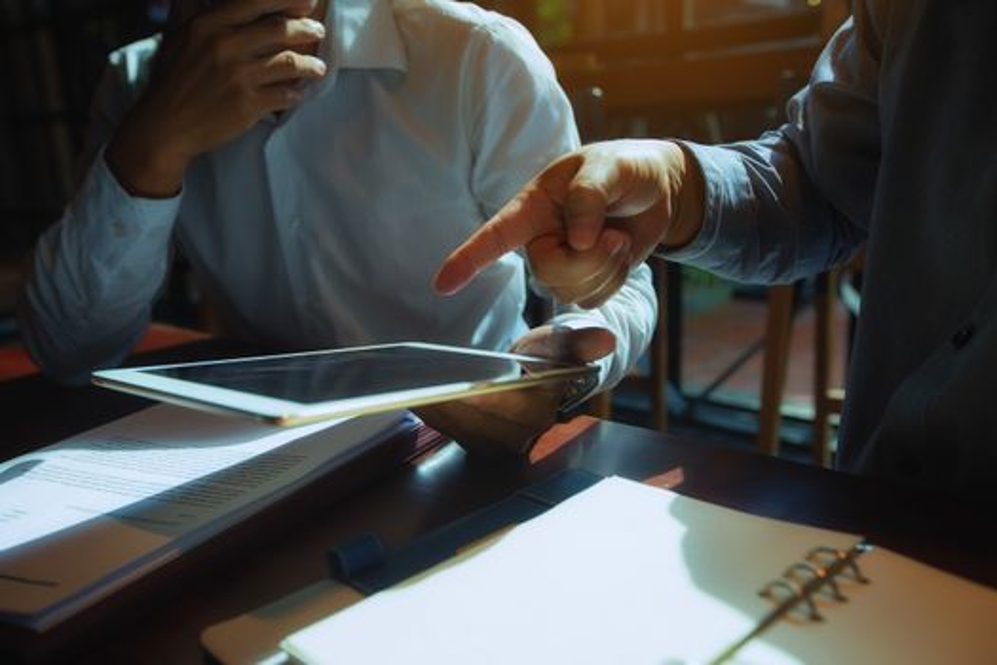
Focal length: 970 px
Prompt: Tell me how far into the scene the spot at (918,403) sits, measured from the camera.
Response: Approximately 24.5 in

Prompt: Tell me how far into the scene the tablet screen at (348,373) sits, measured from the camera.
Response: Approximately 20.9 in

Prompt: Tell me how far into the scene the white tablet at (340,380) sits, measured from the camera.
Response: Approximately 20.0 in

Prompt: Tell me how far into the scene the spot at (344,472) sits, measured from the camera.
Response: Approximately 22.9 in

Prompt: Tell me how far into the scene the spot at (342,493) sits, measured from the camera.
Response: Approximately 22.9 in

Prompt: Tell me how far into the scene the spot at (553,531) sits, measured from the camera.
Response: Approximately 19.4 in

